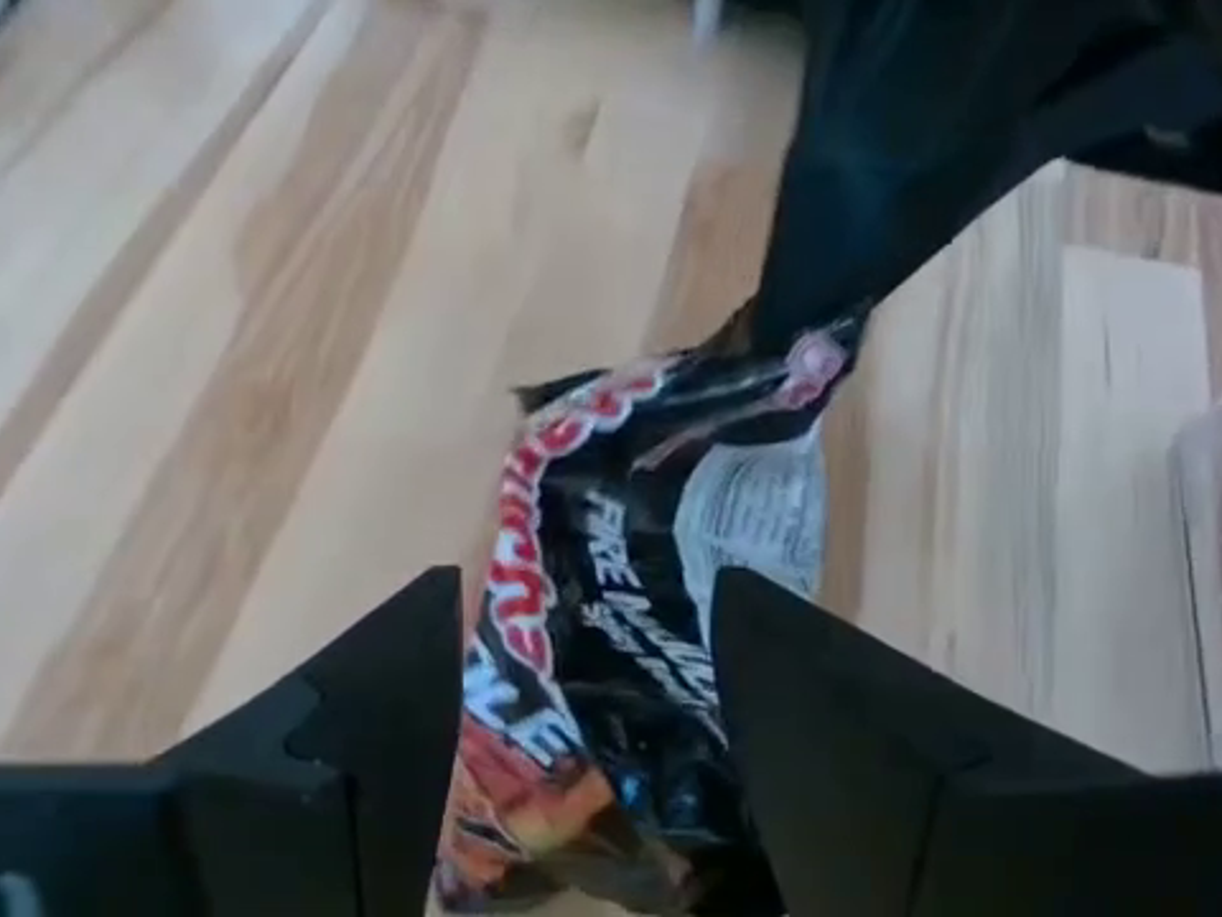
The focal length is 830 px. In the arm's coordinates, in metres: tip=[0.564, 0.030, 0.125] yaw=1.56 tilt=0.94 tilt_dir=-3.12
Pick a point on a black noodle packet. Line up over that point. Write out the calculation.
Black noodle packet: pixel (665, 480)
Spot straight below the gripper: (571, 796)
Offset right in the image: about 0.018 m
Offset up in the image: about 0.041 m
Image right, in the arm's axes = (cos(yaw), sin(yaw)) = (cos(1.56), sin(1.56)) = (0.011, 1.000)
Image up, in the arm's axes = (-sin(yaw), cos(yaw)) = (-1.000, 0.011)
Move = offset right * image right + offset up * image up = 0.018 * (0.011, 1.000) + 0.041 * (-1.000, 0.011) = (-0.041, 0.018) m
New position = tip + move = (0.564, 0.030) + (-0.041, 0.018) = (0.523, 0.048) m
Length of the move = sqrt((-0.041)^2 + 0.018^2) = 0.045 m
Lined up before moving (within 0.02 m)? 0.045 >= 0.02, so no
